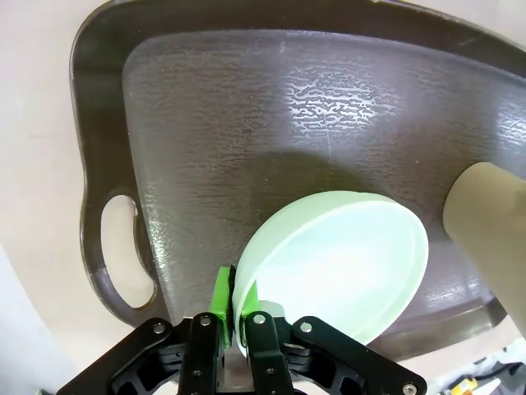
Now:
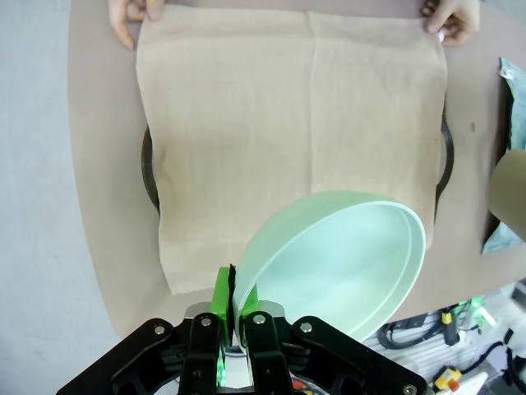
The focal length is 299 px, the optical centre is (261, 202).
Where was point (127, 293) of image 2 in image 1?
hidden
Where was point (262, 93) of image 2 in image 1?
[334, 111]
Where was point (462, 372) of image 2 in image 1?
[477, 379]
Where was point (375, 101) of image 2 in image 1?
[509, 136]
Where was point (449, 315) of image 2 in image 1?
hidden
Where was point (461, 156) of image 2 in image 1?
out of view
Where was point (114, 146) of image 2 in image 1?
[44, 210]
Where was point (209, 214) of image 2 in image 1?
hidden
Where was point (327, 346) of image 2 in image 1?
on the gripper
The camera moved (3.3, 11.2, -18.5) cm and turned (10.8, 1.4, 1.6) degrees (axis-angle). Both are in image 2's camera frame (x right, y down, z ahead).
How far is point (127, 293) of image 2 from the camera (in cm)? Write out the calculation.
Match in image 1: hidden, so can't triangulate
Estimated depth ≈ 40.8 cm
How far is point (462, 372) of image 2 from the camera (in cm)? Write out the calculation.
Match in image 1: (477, 379)
Lens distortion: too large to triangulate
Estimated depth ≈ 81.8 cm
